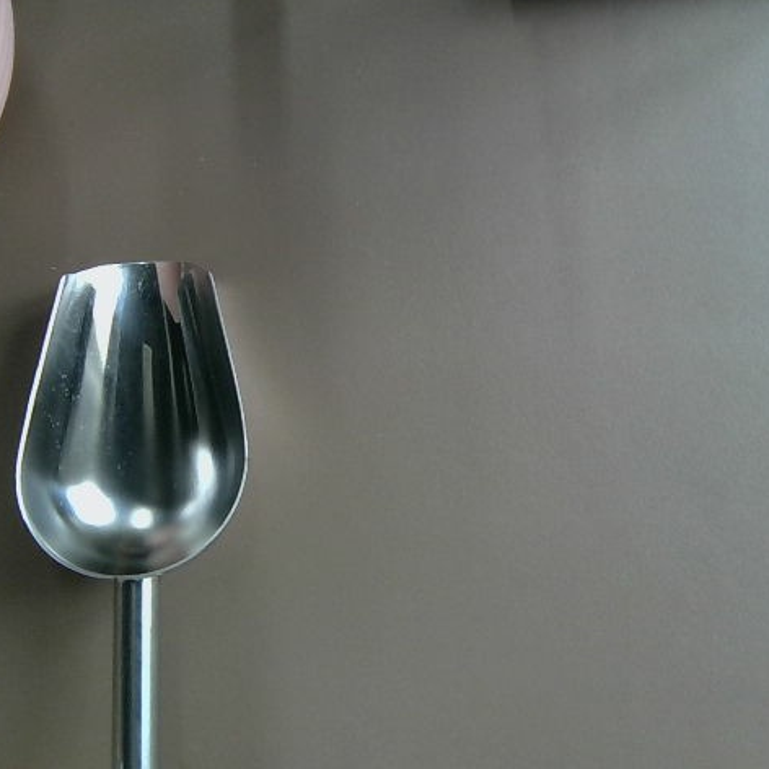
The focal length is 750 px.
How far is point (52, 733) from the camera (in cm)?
34.8
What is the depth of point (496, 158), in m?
0.37
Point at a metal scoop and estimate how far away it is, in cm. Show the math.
Pixel: (134, 443)
Edge pixels: (17, 486), (219, 530)
Size in pixels = √((219 - 17)² + (530 - 486)²) = 207 px
Real size ≈ 8.7 cm
Distance from the camera = focal length · real size / size in pixels = 750 · 8.7 / 207 = 31.5 cm
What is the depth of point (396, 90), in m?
0.38
